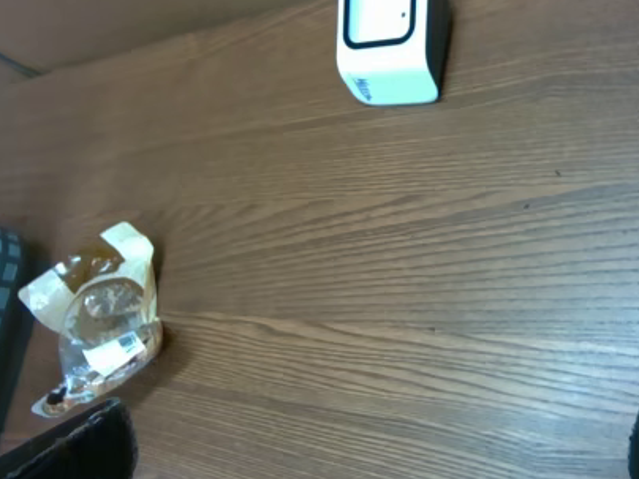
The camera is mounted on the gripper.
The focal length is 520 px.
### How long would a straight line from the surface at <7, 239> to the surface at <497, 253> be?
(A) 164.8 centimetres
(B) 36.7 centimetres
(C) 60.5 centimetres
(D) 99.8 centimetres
(C)

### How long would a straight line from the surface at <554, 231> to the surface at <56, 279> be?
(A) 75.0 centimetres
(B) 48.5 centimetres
(B)

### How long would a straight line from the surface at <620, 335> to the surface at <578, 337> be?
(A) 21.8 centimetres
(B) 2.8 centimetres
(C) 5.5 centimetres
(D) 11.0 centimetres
(B)

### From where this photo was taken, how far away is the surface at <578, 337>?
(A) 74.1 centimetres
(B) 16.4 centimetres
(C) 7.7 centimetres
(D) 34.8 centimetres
(D)

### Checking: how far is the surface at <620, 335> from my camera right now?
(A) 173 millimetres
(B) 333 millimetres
(B)

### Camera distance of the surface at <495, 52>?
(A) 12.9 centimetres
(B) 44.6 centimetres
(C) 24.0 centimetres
(B)

